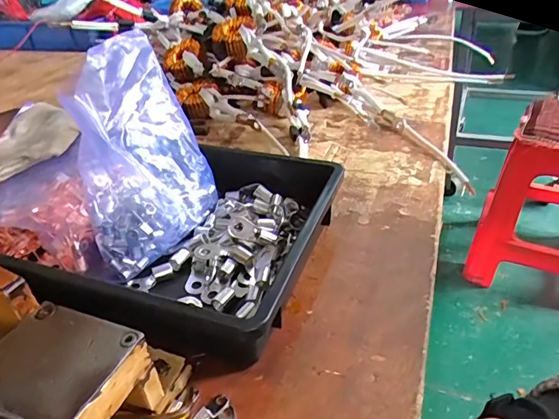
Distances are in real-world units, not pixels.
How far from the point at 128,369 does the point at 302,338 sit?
0.155 meters

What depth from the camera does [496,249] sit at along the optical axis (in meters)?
1.400

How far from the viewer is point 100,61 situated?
429 mm

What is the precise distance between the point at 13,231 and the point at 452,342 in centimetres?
110.0

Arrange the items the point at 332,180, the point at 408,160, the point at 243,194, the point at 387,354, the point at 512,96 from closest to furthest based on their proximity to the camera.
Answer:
the point at 387,354 < the point at 332,180 < the point at 243,194 < the point at 408,160 < the point at 512,96

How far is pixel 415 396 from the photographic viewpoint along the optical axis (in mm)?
335

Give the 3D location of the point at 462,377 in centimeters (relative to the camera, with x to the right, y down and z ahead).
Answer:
(45.5, 41.6, 112.5)

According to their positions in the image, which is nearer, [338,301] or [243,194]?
[338,301]

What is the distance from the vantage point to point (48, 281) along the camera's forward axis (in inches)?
14.57

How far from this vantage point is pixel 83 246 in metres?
0.452

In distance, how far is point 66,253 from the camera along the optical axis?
1.494ft

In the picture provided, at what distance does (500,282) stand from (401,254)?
108.4cm

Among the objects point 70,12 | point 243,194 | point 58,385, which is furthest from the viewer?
point 70,12

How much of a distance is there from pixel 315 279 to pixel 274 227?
0.068 meters

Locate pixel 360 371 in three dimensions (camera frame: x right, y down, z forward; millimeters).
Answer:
(63, 127, 354)

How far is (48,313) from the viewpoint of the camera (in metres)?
0.309

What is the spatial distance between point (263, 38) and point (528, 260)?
989 mm

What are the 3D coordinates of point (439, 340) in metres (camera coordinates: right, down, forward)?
(0.432, 0.353, 1.220)

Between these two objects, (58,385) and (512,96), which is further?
(512,96)

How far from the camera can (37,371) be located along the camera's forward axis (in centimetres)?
26.9

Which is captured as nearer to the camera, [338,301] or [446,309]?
[338,301]

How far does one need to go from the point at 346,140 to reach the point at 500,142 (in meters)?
1.174

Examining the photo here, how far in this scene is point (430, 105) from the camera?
0.770 m
